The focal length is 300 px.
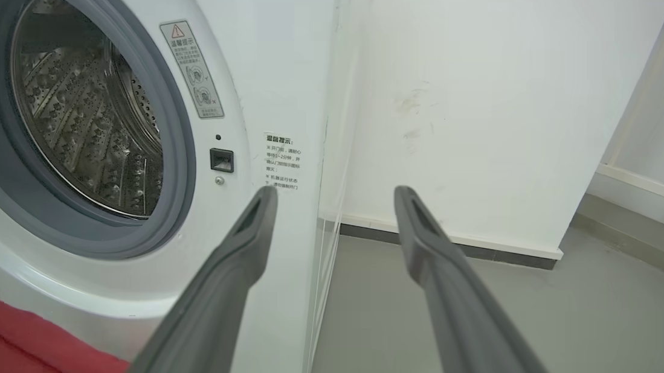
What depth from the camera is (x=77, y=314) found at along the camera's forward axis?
1.329 feet

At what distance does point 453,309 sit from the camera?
0.226 feet

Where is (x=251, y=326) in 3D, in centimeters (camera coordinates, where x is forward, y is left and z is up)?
(35.4, 9.4, -16.5)

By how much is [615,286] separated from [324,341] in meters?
0.908

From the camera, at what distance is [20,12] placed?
32.7 cm

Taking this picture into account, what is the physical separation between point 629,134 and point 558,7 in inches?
35.14

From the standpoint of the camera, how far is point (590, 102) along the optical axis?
0.723 metres

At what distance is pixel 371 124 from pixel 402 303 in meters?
0.483

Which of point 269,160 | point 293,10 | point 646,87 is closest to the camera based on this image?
point 293,10

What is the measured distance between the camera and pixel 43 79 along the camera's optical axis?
493mm

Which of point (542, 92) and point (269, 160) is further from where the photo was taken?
point (542, 92)

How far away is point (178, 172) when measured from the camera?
0.295 metres

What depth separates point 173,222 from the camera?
325mm

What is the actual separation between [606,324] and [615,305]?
10.8 centimetres

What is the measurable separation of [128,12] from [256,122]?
0.460 ft

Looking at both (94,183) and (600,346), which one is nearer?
(94,183)

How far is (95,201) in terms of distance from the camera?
45.3 cm

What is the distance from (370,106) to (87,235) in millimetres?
670

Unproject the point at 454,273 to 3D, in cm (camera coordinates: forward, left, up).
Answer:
(7.6, -3.1, -2.2)

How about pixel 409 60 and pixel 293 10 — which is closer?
pixel 293 10

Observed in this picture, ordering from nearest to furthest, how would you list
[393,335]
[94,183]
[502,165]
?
[94,183]
[393,335]
[502,165]

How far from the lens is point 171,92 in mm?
262

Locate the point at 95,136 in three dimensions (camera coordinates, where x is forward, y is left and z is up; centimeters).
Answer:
(59.9, 48.4, 10.2)
